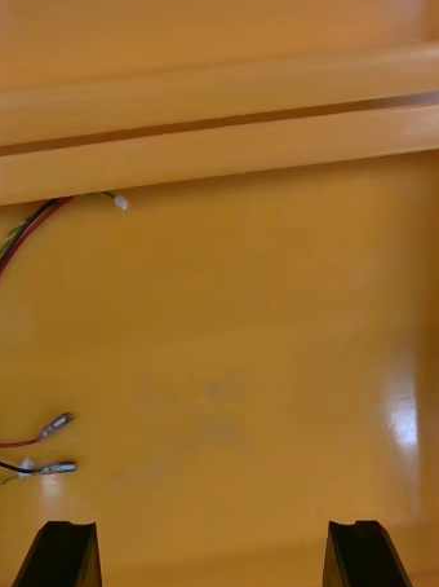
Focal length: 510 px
Input: Which is farther from the spot the photo was taken from, the point at (125, 180) or the point at (428, 394)?
Output: The point at (428, 394)
Input: Give me the difference in range between the point at (416, 190) and the point at (416, 84), the first being farther. (Unit: millimeters)
Output: 80 mm
Input: Any idea how far the point at (174, 335) is from the point at (214, 431), in millimeters?
Output: 61 mm
Input: Depth of the point at (174, 335) from the viewer, in millimeters?
Output: 254 mm
Input: Give me the range from the camera to the point at (164, 383). (Unit: millimeters)
Output: 263 mm
